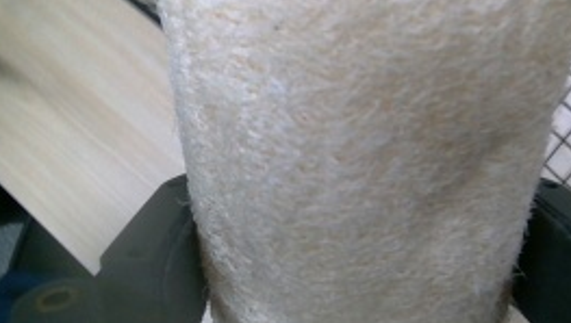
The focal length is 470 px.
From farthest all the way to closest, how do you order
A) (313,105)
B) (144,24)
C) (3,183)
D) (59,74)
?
(3,183), (59,74), (144,24), (313,105)

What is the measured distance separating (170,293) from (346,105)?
0.039m

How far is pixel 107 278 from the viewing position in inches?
2.72

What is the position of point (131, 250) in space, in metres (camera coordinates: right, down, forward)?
(-0.024, 0.014, 0.074)

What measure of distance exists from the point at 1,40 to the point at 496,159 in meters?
0.391

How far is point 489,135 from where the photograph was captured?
0.059 metres

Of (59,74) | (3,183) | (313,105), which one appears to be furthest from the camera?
(3,183)

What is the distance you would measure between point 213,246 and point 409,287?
0.102 feet

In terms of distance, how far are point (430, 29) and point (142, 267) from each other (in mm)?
51

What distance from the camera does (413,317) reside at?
71mm

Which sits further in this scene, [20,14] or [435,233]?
[20,14]

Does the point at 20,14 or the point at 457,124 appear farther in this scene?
the point at 20,14

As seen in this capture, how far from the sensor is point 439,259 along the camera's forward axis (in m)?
0.066

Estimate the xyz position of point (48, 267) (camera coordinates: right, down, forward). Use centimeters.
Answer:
(-26.8, 12.1, 54.9)

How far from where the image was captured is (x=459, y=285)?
0.227ft

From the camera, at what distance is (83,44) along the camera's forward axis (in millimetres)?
328

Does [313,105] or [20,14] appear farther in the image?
[20,14]

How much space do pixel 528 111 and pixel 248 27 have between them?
36mm

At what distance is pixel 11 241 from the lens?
1.348 m

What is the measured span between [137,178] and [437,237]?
28.0cm

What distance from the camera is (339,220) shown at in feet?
0.206

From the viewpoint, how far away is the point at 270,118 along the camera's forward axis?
58mm

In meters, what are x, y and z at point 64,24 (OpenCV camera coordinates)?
(-0.151, -0.094, 0.334)
